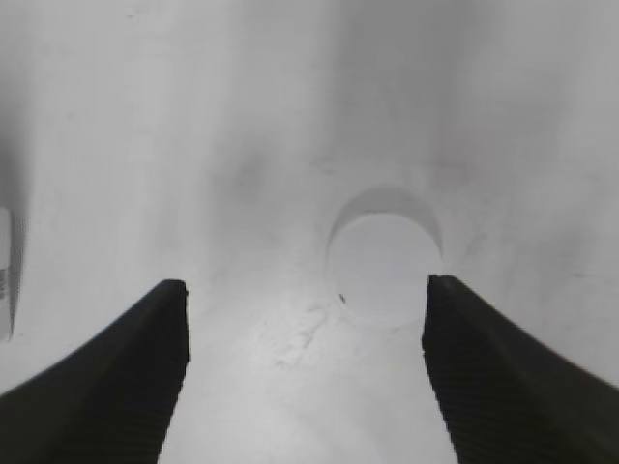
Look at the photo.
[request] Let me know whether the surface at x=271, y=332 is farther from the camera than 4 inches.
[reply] yes
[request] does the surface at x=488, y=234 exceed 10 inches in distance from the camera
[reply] no
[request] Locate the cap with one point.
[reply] x=383, y=254
